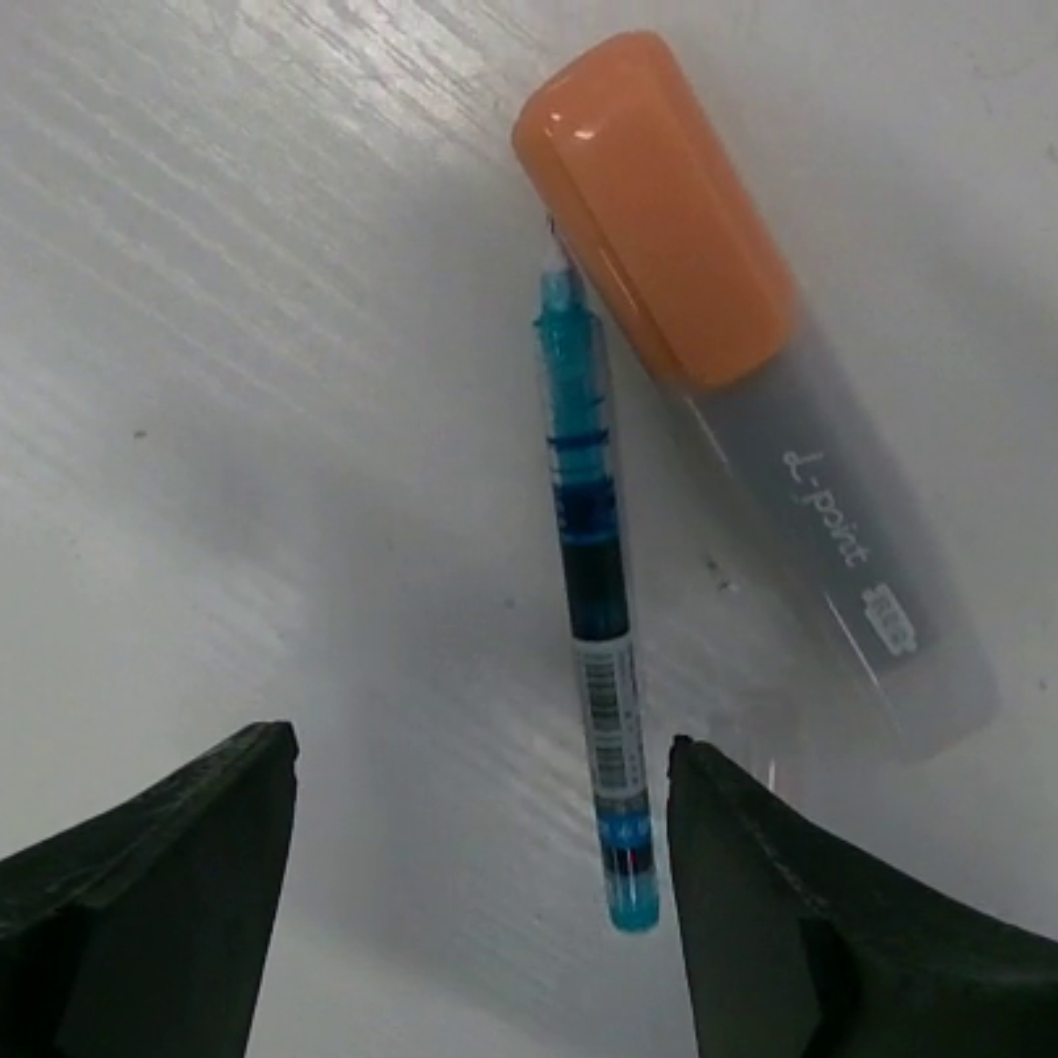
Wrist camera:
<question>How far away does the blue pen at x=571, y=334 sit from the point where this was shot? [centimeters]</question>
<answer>14.8 cm</answer>
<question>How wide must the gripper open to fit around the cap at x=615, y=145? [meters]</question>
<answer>0.023 m</answer>
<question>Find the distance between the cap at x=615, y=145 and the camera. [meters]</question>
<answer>0.130 m</answer>
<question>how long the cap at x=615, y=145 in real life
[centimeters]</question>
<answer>4.5 cm</answer>
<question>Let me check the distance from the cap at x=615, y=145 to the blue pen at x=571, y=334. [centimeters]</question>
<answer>2.6 cm</answer>
